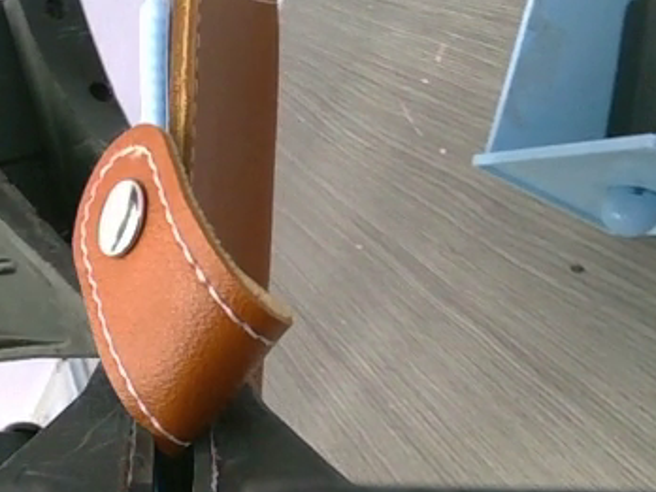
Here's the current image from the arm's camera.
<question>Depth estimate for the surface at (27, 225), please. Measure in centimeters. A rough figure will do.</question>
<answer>Maybe 19 cm.</answer>
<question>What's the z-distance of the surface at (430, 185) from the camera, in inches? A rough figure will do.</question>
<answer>The depth is 18 in.</answer>
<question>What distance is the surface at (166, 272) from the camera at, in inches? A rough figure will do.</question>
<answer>That's 3 in.</answer>
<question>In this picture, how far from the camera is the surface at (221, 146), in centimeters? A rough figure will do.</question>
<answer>Roughly 11 cm from the viewpoint.</answer>
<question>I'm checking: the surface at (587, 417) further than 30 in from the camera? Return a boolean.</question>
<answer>false</answer>
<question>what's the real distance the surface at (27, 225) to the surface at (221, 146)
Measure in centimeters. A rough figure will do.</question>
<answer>About 9 cm.</answer>
